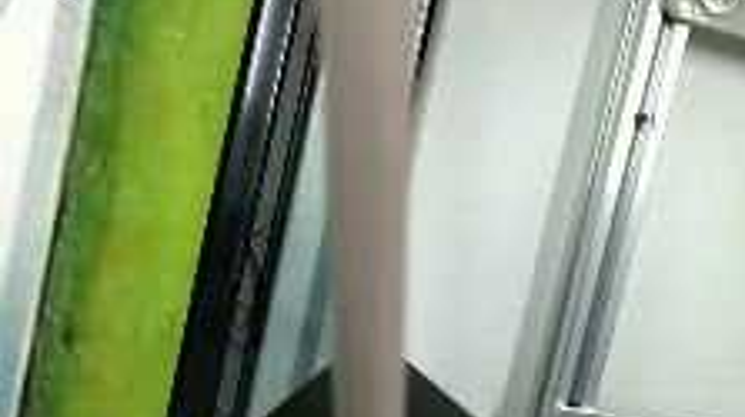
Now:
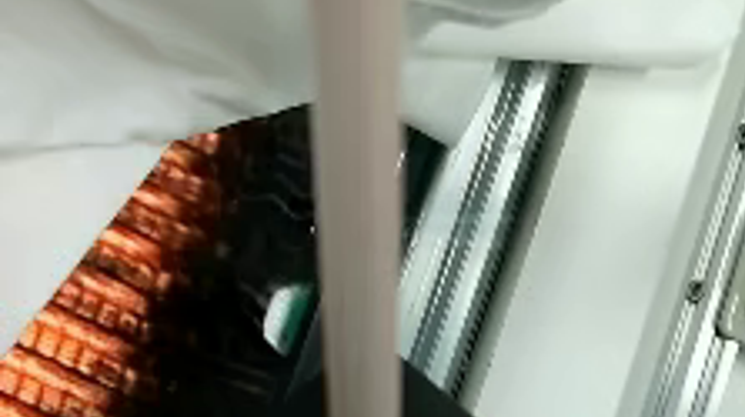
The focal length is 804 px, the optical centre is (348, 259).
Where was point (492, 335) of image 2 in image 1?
[439, 29]
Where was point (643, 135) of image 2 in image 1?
out of view
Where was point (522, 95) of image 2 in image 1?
out of view
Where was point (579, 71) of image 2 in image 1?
out of view
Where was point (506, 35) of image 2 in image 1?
out of view
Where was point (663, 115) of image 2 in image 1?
out of view
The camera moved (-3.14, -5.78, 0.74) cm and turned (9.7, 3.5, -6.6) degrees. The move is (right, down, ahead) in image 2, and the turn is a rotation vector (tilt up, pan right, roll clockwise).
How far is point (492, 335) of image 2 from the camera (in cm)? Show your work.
Same point in image 1: (439, 29)
Lens distortion: small
With the camera's turn undone = (439, 29) rotated by (-9.7, -3.5, 6.6) degrees = (405, 180)
Disparity in y = 180 - 335 = -155 px
Pixels from centre = 180 - 259 = -79 px
Depth = (focal length × move down - pixels from centre × move ahead) / disparity = (804 × (-5.78) - (-79) × 0.74) / (-155) = (-4647.12 - (-58.46)) / (-155) = -4588.66 / (-155) = 29.6 cm
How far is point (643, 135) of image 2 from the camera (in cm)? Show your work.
Same point in image 1: out of view, so can't triangulate
Estimated depth ≈ 30.0 cm
